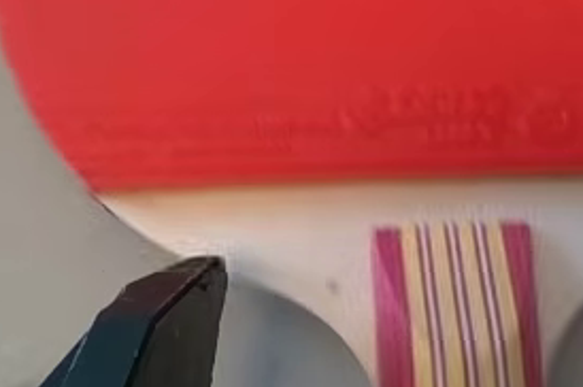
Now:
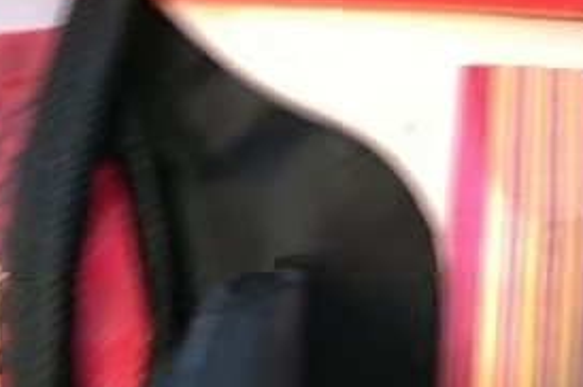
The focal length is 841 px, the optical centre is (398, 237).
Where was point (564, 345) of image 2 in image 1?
moved
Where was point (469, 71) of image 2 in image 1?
moved
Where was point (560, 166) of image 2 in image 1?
moved
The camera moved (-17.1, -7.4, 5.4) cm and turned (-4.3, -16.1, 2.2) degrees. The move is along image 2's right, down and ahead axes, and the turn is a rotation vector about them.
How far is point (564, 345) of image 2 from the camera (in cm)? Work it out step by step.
Match in image 1: it moved, so can't triangulate
Depth by eye ≈ 9.5 cm
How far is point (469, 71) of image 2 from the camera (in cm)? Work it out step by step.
Match in image 1: it moved, so can't triangulate
Depth by eye ≈ 9.9 cm
